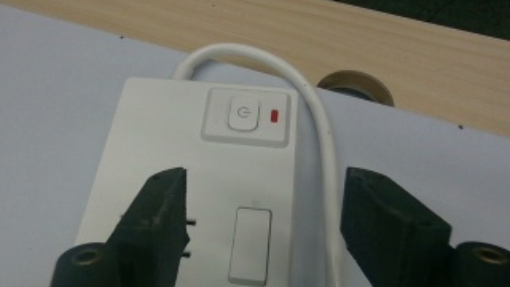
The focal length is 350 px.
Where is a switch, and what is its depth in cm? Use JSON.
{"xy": [247, 262], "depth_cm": 13.0}
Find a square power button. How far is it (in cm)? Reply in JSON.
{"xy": [247, 114], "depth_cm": 15.5}
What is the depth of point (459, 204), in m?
0.162
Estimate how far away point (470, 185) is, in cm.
16.5
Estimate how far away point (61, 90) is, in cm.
19.9
